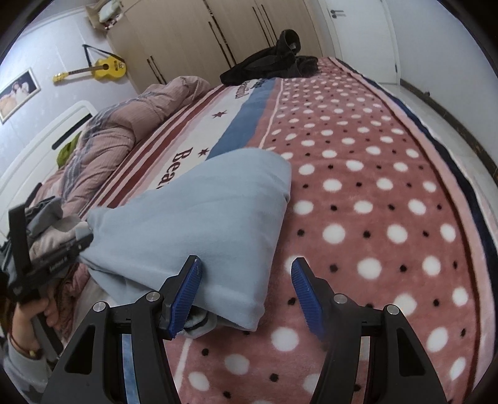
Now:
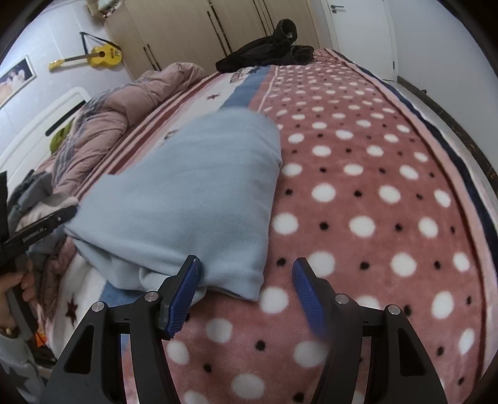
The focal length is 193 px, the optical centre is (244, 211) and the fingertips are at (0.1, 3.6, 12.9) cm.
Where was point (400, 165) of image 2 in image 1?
[408, 199]
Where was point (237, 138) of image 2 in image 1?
[246, 174]
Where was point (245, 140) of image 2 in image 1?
[253, 175]
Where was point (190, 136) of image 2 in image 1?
[201, 173]
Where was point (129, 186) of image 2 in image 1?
[139, 215]
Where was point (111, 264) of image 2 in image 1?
[125, 289]
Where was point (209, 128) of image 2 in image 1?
[219, 165]
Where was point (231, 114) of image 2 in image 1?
[241, 153]
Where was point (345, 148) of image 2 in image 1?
[355, 182]
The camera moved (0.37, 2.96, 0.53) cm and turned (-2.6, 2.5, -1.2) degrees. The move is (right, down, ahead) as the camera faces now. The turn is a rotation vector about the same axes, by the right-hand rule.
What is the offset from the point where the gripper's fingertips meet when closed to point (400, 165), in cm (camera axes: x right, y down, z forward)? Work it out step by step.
Same point in image 1: (408, 199)
Lens distortion: too large to triangulate
Depth ≈ 13.6 cm
Right of the camera ≈ 15.0 cm
Down from the camera ≈ -4.5 cm
From the fingertips = (right, down, depth) - fingertips = (15.0, -4.5, 13.6) - (0.1, 3.6, 12.9) = (14.9, -8.1, 0.7) cm
Between the fingers? no
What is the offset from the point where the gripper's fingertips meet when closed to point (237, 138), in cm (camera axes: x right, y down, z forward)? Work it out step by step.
Same point in image 1: (246, 174)
Lens distortion: too large to triangulate
Depth ≈ 15.1 cm
Right of the camera ≈ -0.6 cm
Down from the camera ≈ -6.1 cm
From the fingertips = (right, down, depth) - fingertips = (-0.6, -6.1, 15.1) - (0.1, 3.6, 12.9) = (-0.7, -9.7, 2.2) cm
Between the fingers? no
